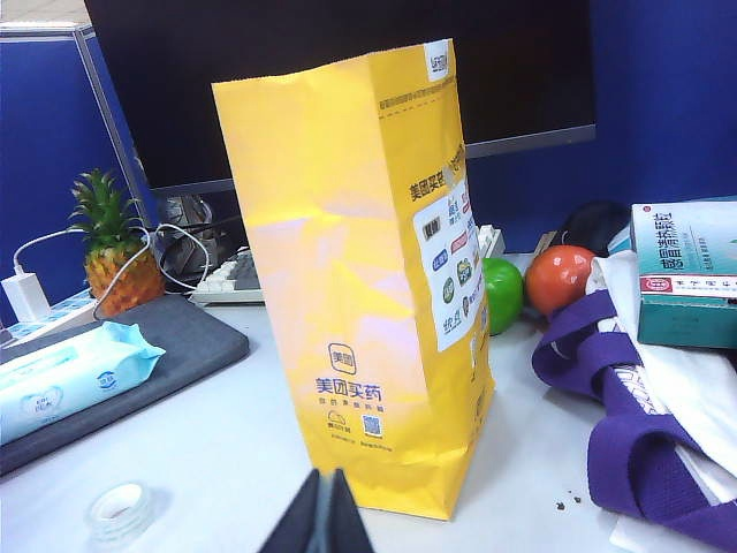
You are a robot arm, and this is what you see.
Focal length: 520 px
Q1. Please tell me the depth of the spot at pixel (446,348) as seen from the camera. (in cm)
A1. 30.4 centimetres

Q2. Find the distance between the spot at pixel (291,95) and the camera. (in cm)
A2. 25.9 centimetres

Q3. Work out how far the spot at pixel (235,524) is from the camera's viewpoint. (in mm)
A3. 367 millimetres

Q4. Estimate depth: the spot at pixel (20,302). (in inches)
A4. 31.0 inches

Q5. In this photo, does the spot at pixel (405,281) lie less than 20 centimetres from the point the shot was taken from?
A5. no

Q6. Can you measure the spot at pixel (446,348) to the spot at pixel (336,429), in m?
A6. 0.092 metres

